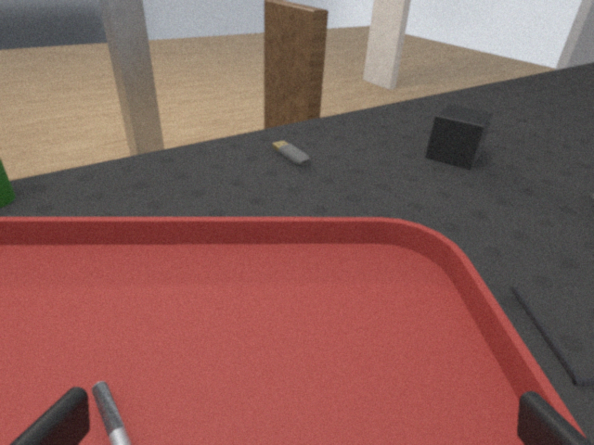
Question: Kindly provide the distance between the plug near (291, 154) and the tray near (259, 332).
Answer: Around 7.3 inches.

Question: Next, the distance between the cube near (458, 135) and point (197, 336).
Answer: About 10.6 inches.

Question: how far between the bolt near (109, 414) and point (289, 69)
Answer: ~57.4 inches

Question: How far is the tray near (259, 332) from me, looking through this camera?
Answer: 7.4 inches or so.

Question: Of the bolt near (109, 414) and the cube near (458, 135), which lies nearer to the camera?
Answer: That would be the bolt.

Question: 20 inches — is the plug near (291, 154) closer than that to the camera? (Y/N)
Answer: Y.

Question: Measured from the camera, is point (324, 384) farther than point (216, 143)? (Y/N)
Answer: N.

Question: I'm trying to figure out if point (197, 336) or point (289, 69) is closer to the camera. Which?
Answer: The closer one is point (197, 336).

